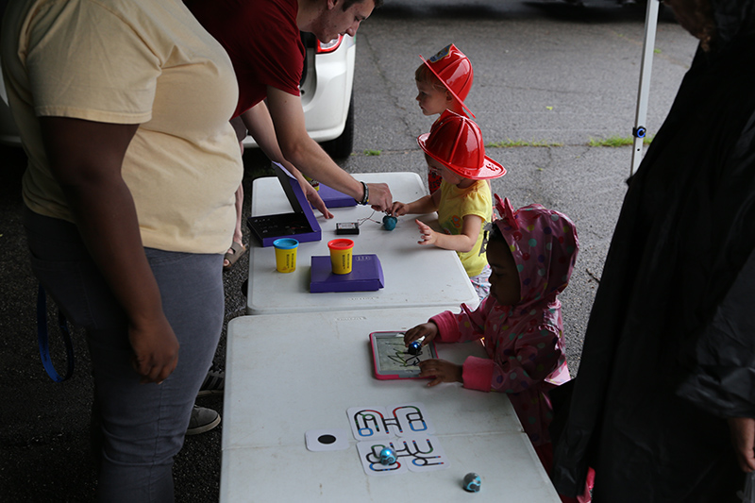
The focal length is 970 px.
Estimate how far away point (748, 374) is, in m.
1.657
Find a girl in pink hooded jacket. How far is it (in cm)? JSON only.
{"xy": [515, 319], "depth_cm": 220.6}
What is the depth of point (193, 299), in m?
1.898
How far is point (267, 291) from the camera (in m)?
2.409
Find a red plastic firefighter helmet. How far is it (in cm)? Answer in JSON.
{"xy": [460, 147], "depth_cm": 274.0}
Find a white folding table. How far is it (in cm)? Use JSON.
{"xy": [339, 380], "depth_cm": 207.9}
